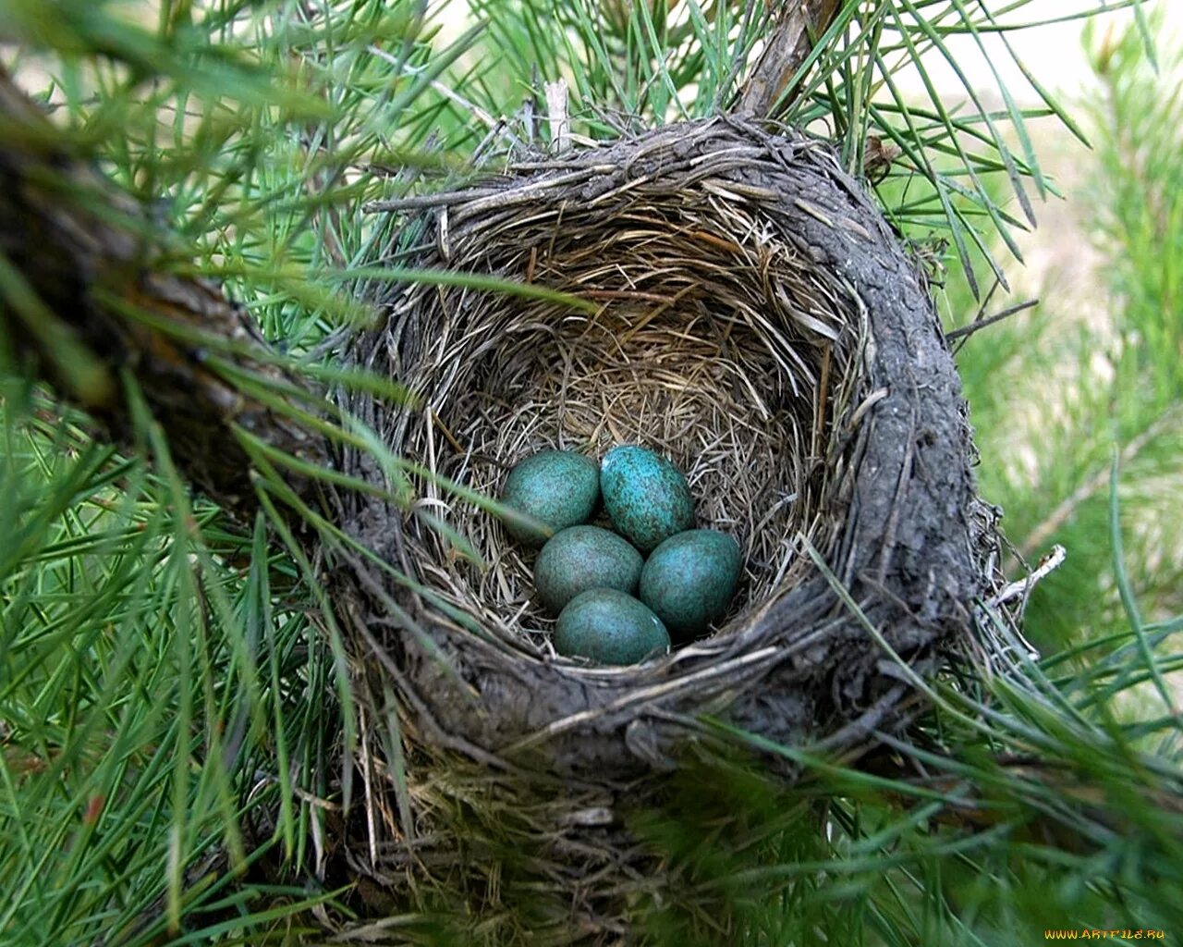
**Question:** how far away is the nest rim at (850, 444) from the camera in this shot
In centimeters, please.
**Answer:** The camera is 29.9 cm from the nest rim at (850, 444).

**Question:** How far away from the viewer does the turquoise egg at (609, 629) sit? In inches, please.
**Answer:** Close to 13.6 in.

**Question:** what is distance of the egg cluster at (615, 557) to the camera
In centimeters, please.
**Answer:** Its depth is about 38.7 cm.

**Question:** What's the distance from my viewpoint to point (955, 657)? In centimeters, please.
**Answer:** Estimated at 26.6 cm.

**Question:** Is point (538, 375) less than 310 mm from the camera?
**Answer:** no

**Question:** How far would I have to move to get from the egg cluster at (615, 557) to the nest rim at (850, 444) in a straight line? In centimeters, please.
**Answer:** Around 10.4 cm.

